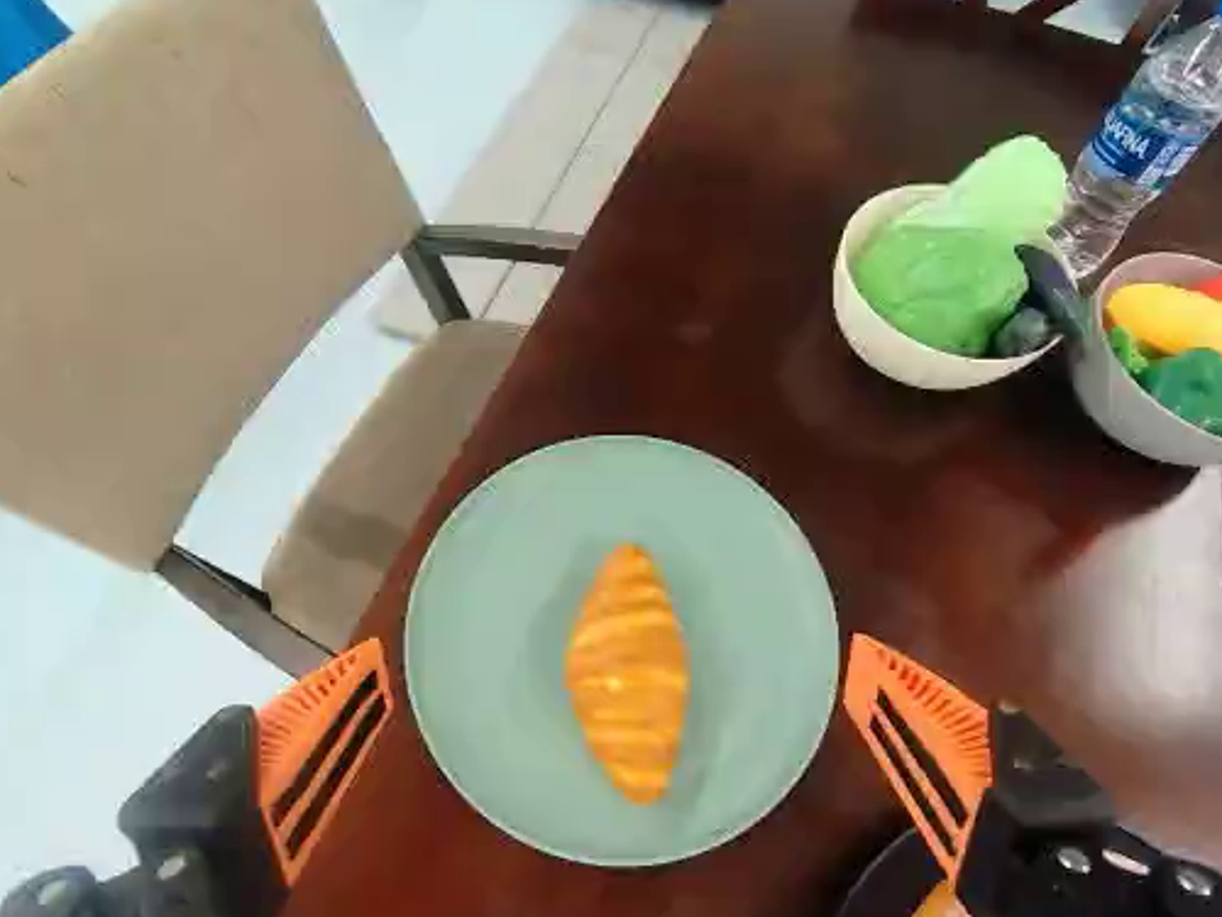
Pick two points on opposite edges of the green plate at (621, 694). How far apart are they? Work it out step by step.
Real size ~ 26.3 cm
Endpoints: (621, 436), (621, 866)
Size in the image = 866 - 436 = 430 px
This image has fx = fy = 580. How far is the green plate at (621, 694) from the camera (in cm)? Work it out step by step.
Depth = focal length * real size / size in the image = 580 * 26.3 / 430 = 35.5 cm
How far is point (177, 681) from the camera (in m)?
1.076
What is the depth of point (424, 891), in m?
0.310
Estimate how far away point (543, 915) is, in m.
0.307
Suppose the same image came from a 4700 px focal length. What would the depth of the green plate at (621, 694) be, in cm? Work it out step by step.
Depth = focal length * real size / size in the image = 4700 * 26.3 / 430 = 287.5 cm
